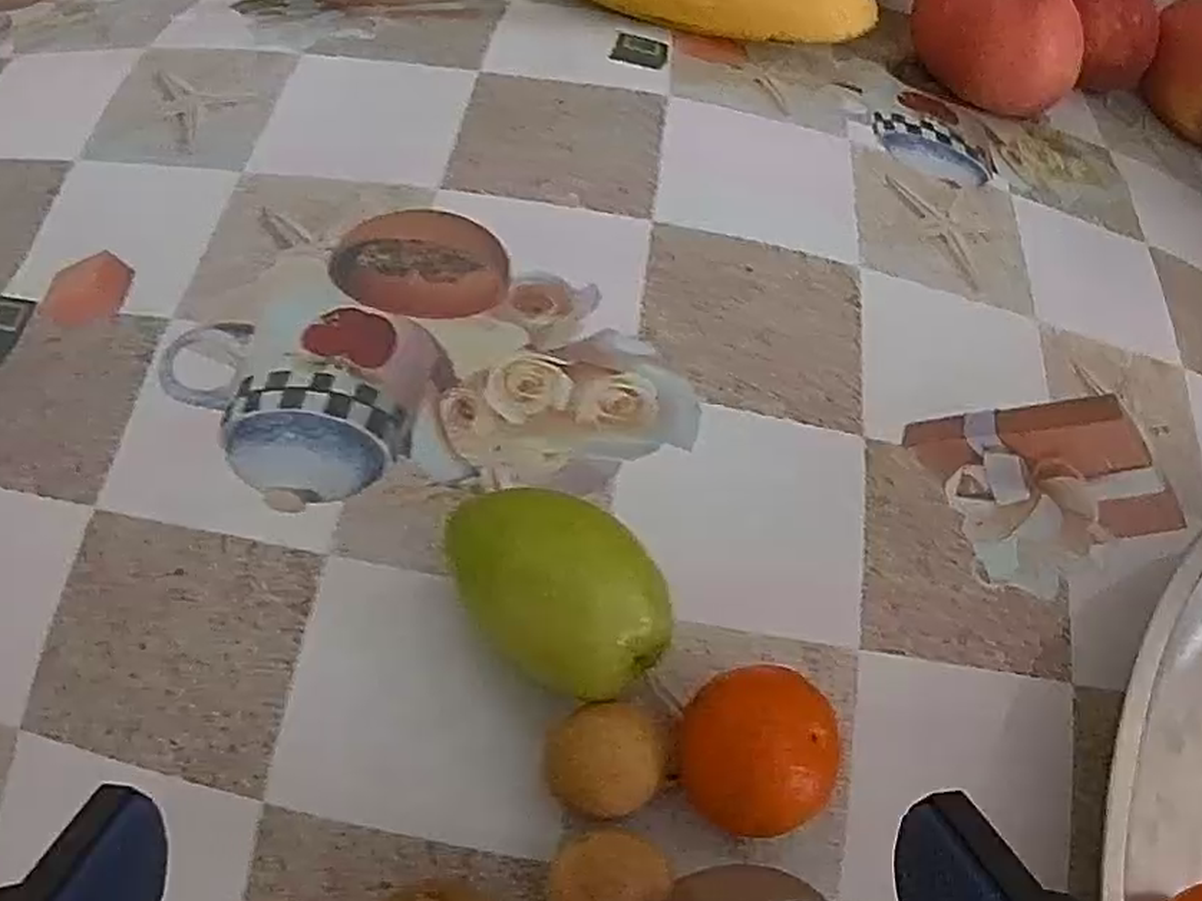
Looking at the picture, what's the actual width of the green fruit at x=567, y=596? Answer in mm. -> 36 millimetres, roughly.
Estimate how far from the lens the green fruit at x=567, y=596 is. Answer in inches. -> Roughly 6.8 inches from the viewpoint.
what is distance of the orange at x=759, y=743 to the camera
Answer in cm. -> 16.7 centimetres, roughly.
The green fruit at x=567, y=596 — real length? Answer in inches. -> I'd put the green fruit at x=567, y=596 at 2.0 inches.
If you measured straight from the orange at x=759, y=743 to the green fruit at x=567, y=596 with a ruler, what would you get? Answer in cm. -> 4.9 centimetres
